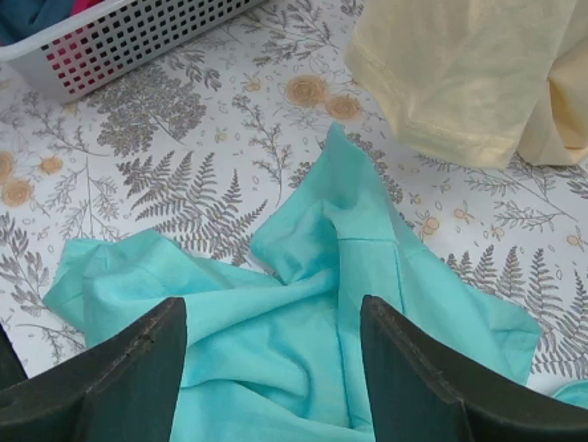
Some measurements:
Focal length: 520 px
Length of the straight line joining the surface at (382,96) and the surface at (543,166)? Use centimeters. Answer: 23.2
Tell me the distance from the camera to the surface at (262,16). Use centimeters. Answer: 55.8
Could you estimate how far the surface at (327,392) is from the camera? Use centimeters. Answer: 32.7
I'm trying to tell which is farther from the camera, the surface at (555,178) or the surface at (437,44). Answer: surface at (555,178)
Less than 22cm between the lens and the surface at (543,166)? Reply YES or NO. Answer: NO.
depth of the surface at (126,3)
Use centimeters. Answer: 42.3
